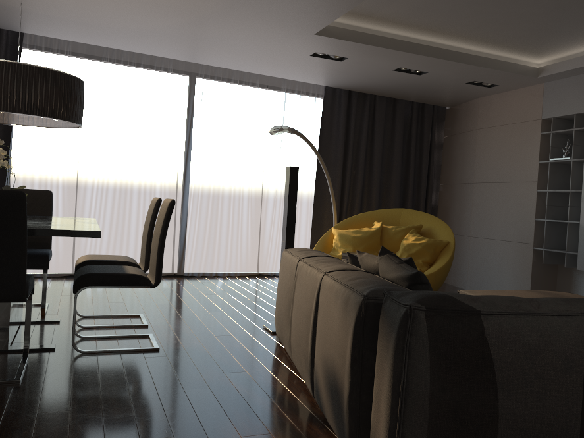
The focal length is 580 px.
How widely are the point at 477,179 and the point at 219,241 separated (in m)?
3.38

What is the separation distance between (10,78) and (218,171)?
3842mm

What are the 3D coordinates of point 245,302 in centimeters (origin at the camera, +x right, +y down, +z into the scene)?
(-45, 81, 567)

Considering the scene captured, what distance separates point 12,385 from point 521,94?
5.83 metres

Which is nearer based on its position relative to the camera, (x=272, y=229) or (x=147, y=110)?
(x=147, y=110)

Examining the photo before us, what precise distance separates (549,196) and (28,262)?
5032 millimetres

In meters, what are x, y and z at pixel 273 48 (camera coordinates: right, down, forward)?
(-0.18, -1.69, 5.74)

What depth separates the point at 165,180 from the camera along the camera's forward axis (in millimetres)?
7098

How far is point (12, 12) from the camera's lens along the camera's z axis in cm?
530

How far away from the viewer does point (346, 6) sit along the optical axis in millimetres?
4345

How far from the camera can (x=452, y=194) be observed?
312 inches

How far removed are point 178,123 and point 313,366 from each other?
4856mm

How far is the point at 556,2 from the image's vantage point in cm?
434

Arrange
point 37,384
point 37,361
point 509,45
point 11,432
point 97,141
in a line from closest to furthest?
1. point 11,432
2. point 37,384
3. point 37,361
4. point 509,45
5. point 97,141

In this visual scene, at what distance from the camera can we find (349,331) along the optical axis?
221 cm

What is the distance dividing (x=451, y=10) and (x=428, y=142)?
3514mm

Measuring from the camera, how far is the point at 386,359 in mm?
1952

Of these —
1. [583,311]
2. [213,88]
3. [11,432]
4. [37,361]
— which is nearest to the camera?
[583,311]

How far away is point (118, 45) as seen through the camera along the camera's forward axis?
20.2 feet

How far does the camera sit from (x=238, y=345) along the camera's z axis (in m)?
3.99

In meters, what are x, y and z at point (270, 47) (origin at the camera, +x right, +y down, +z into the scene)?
(-0.21, -1.69, 5.73)

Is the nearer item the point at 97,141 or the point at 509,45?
the point at 509,45

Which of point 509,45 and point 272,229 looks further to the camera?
point 272,229
